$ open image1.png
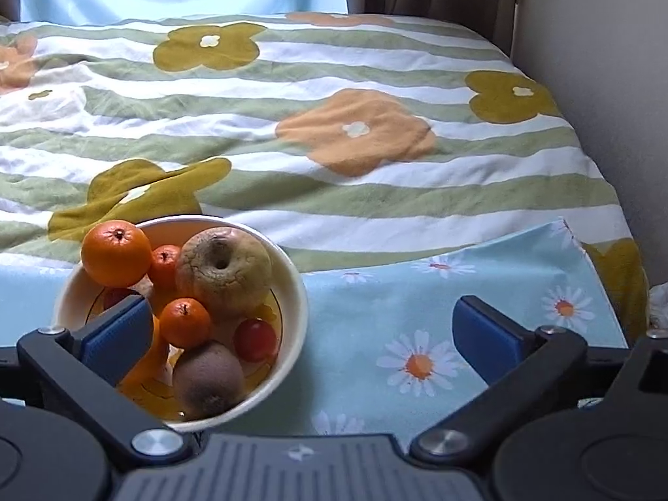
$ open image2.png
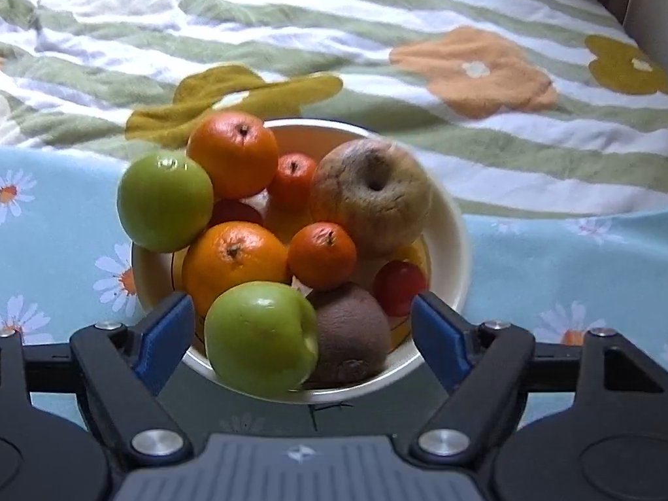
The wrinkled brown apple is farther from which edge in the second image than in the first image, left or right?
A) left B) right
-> A
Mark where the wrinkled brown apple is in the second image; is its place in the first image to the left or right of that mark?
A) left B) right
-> A
